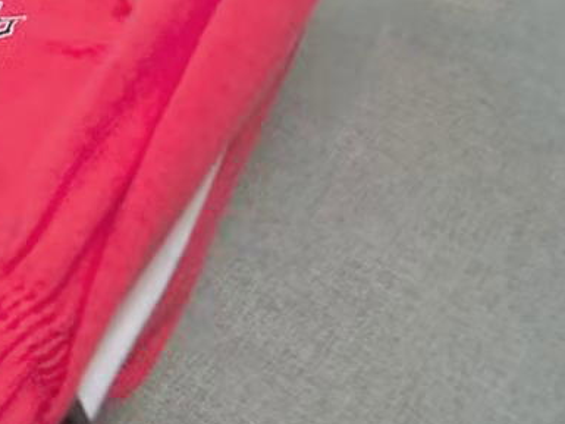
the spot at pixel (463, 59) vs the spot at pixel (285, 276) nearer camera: the spot at pixel (285, 276)
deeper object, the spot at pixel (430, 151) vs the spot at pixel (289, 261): the spot at pixel (430, 151)
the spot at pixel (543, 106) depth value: 0.361 metres
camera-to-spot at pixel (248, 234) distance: 0.254 metres
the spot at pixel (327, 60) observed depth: 0.336 metres
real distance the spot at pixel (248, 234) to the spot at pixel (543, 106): 0.163 metres
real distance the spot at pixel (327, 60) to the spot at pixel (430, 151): 0.059 metres
